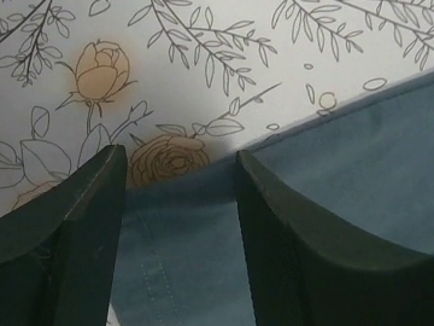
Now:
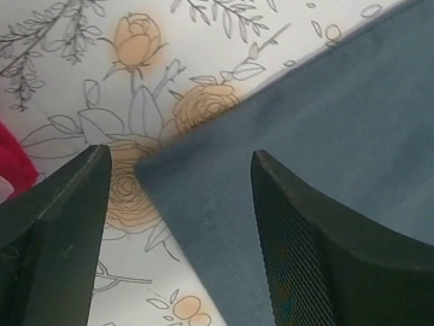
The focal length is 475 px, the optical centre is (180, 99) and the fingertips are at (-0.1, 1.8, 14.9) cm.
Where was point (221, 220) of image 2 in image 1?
[165, 288]
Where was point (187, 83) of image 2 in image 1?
[152, 130]
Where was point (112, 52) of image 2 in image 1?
[71, 80]
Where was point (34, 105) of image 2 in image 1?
out of view
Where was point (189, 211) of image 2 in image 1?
[133, 273]
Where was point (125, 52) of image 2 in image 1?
[87, 83]
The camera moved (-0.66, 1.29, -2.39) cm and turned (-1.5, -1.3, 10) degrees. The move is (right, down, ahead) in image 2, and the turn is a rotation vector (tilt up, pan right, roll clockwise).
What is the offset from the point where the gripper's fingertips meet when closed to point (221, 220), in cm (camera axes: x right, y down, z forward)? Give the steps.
Match in image 1: (165, 288)
Lens distortion: small
With the camera's turn undone = (165, 288) rotated by (1.5, 1.3, -10) degrees = (207, 273)
Shift in y = 273 - 220 = 53 px
Pixels from centre = 273 - 99 = 174 px
Depth = (focal length · move down - pixels from centre · move ahead) / shift = (475 · 1.29 - 174 · (-2.39)) / 53 = (612.75 - (-415.86)) / 53 = 1028.61 / 53 = 19.4 cm
Right of the camera = (x - centre x) · depth / focal length = (221 - 180) · 19.4 / 475 = 1.7 cm
Down from the camera = (y - centre y) · depth / focal length = (220 - 99) · 19.4 / 475 = 4.9 cm
From the fingertips = (right, down, depth) - fingertips = (1.7, 4.9, 19.4) - (-0.1, 1.8, 14.9) = (1.8, 3.1, 4.5) cm
Between the fingers? no
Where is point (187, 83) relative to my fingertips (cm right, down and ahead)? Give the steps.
Match in image 1: (152, 130)
Lens distortion: small
With the camera's turn undone = (152, 130) rotated by (1.5, 1.3, -10) degrees = (167, 121)
Shift in y = 121 - 83 = 38 px
Pixels from centre = 121 - 99 = 22 px
Depth = (focal length · move down - pixels from centre · move ahead) / shift = (475 · 1.29 - 22 · (-2.39)) / 38 = (612.75 - (-52.58)) / 38 = 665.33 / 38 = 17.5 cm
Right of the camera = (x - centre x) · depth / focal length = (187 - 180) · 17.5 / 475 = 0.3 cm
Down from the camera = (y - centre y) · depth / focal length = (83 - 99) · 17.5 / 475 = -0.6 cm
From the fingertips = (right, down, depth) - fingertips = (0.3, -0.6, 17.5) - (-0.1, 1.8, 14.9) = (0.4, -2.4, 2.6) cm
Between the fingers? no
